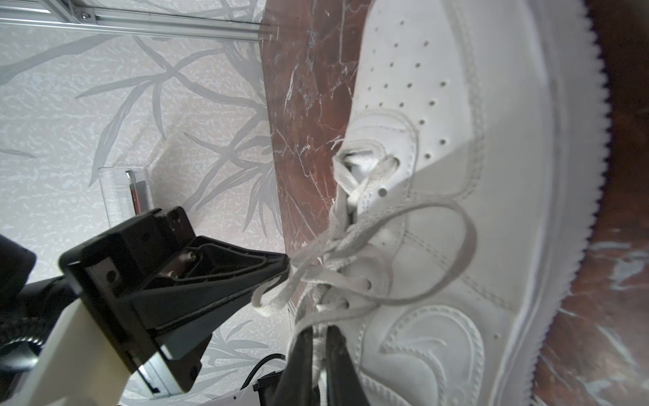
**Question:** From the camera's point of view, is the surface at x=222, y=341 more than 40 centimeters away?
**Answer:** Yep.

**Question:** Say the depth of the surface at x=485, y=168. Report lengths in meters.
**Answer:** It's 0.081 meters away.

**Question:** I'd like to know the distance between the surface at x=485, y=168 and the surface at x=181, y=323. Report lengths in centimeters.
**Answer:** approx 16.3 centimeters

